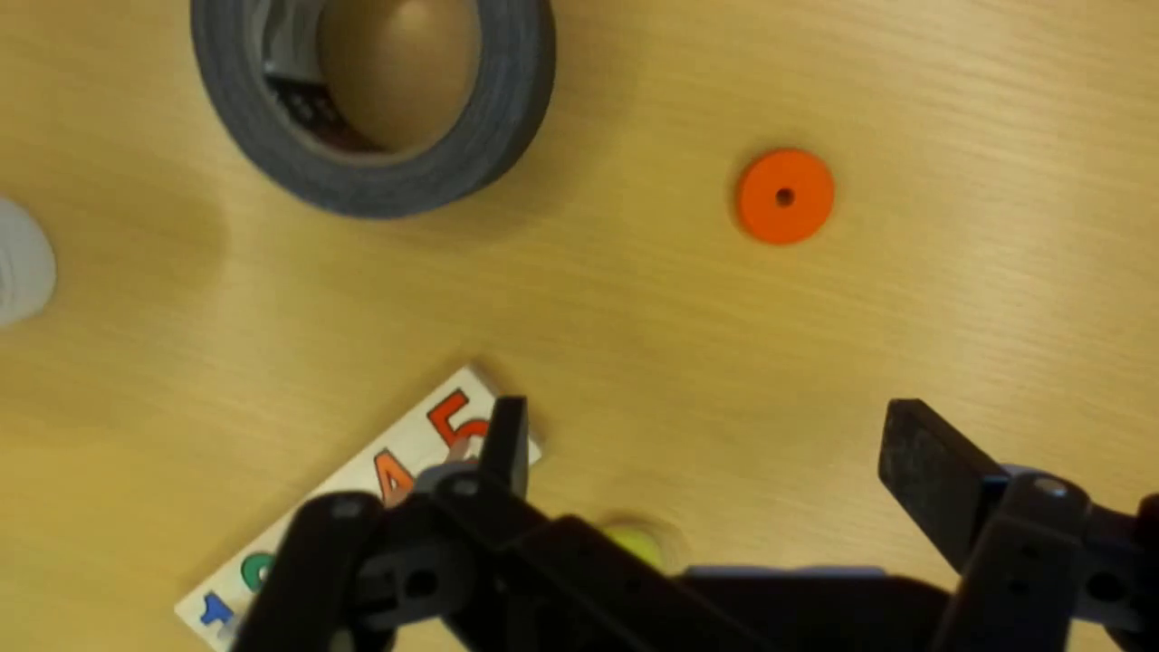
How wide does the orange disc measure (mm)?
I'd say 37 mm.
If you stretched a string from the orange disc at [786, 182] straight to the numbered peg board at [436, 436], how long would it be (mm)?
Straight line: 187 mm.
